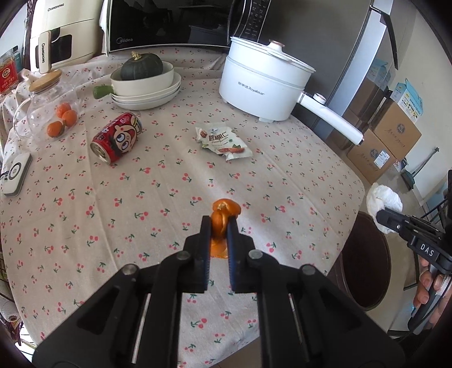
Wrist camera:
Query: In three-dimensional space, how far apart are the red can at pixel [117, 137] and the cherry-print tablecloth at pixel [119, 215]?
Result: Around 11.6 cm.
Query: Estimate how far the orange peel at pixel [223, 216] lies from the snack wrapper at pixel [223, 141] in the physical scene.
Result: Around 22.5 cm.
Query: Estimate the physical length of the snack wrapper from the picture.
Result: Around 10.9 cm.
